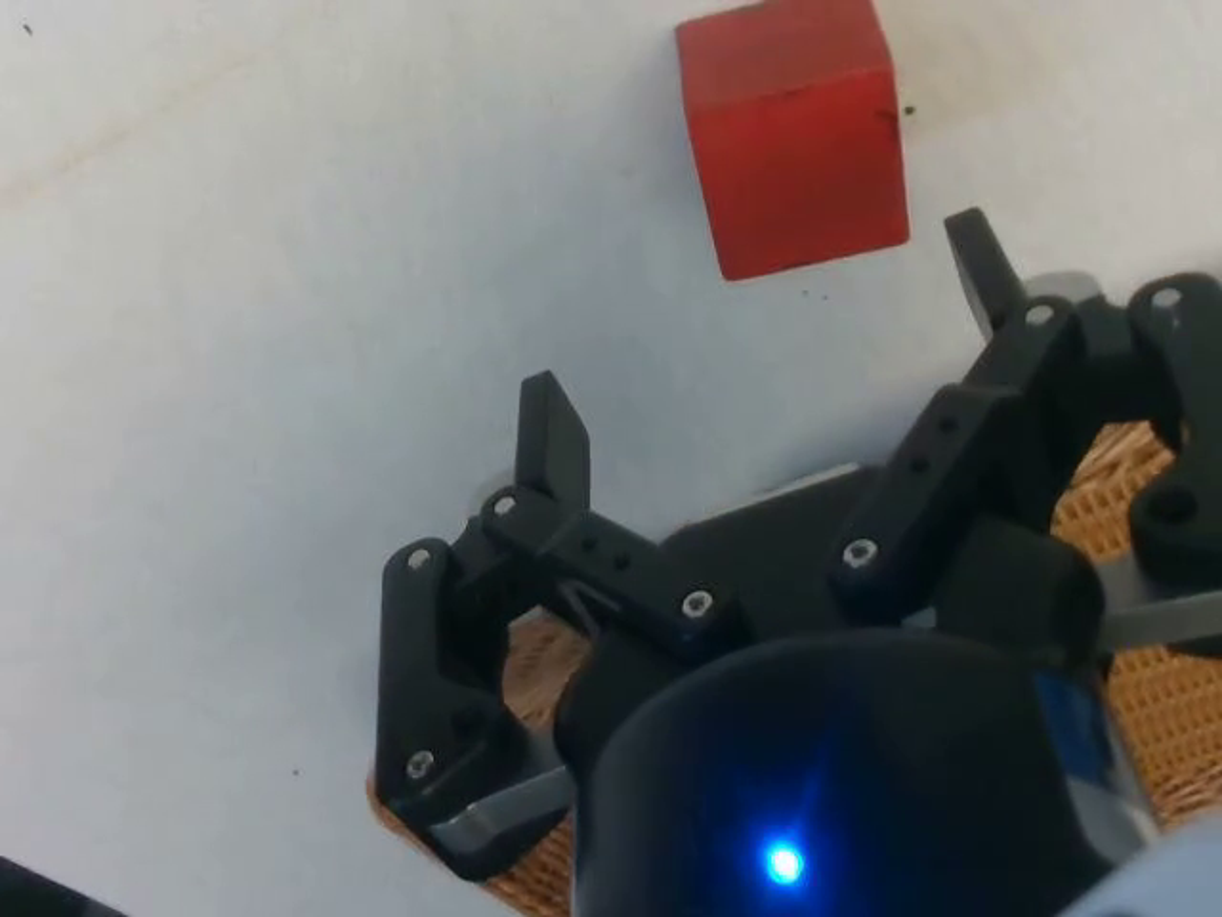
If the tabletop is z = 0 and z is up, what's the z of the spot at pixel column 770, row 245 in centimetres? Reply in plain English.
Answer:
Its height is 5.7 cm.
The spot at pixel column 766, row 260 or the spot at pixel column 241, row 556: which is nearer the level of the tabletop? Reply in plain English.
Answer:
The spot at pixel column 241, row 556 is lower.
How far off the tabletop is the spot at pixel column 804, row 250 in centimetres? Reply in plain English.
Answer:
Its height is 5.6 cm.
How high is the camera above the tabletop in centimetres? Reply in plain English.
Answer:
It's 29.8 cm up.
